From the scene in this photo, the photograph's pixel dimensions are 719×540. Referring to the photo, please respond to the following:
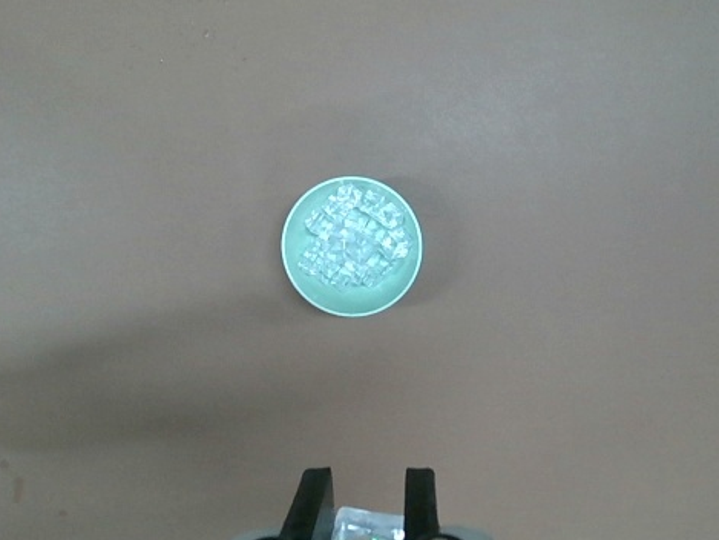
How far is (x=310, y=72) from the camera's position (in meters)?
0.603

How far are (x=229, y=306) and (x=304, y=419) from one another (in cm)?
14.8

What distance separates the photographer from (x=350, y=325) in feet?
2.082

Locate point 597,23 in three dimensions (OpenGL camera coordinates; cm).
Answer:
(23.6, 24.5, -57.6)

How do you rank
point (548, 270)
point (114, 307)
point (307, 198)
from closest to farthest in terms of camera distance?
point (307, 198) < point (548, 270) < point (114, 307)

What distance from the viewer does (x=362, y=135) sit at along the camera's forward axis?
60.8 cm

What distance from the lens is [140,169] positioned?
2.065 feet

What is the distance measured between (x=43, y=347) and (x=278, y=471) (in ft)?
0.940

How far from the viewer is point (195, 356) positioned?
0.651m

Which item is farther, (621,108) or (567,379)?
(567,379)

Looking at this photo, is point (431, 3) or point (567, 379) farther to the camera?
point (567, 379)

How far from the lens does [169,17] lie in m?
0.606

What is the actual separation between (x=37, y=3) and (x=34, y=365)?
1.220 feet

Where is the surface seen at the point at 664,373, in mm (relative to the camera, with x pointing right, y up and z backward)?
(332, -113, -617)

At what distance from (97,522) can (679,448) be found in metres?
0.662

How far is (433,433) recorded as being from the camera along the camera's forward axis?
2.115 ft

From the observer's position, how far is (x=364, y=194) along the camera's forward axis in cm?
58.2

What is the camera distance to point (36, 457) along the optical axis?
26.81 inches

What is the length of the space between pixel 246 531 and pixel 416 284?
34.3 cm

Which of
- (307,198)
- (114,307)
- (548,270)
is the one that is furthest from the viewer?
(114,307)

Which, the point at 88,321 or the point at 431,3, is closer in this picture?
the point at 431,3

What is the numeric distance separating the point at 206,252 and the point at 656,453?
0.539 meters

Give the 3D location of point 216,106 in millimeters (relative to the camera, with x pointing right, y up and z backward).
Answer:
(-143, 165, -615)
